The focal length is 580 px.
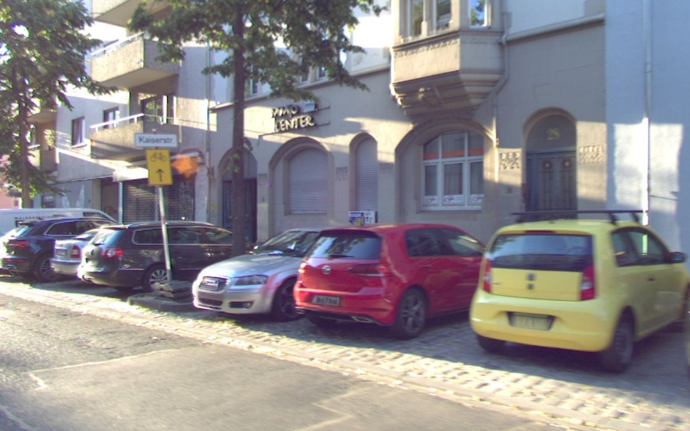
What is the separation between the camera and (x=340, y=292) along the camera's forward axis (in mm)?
7229

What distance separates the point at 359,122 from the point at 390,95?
1.51 meters

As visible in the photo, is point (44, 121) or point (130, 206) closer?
point (130, 206)

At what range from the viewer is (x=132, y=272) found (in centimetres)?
1198

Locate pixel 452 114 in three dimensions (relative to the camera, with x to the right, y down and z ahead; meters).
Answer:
(2.61, -2.37, 13.86)

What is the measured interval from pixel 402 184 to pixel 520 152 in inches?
143

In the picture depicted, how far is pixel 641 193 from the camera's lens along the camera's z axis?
1080cm

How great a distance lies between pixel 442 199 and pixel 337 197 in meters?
3.43

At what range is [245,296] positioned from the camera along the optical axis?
8441mm

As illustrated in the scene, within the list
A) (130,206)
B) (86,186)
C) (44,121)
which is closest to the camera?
(130,206)

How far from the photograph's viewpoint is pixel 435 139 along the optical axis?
15.1 metres

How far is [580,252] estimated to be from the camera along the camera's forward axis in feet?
18.5

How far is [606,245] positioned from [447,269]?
8.61 feet

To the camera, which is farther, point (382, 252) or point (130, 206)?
point (130, 206)

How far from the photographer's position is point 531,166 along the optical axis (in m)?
12.6

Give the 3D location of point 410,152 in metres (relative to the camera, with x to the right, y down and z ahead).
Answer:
(1.74, -1.60, 15.13)

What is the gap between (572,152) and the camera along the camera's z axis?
11952 mm

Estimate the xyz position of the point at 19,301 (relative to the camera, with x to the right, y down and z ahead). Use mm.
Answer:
(-6744, 1739, 12805)

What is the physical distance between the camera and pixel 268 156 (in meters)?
19.1

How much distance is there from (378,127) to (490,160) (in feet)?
11.7

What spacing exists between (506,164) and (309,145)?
277 inches

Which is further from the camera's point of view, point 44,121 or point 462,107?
point 44,121

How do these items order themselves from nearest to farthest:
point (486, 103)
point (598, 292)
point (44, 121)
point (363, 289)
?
point (598, 292) < point (363, 289) < point (486, 103) < point (44, 121)
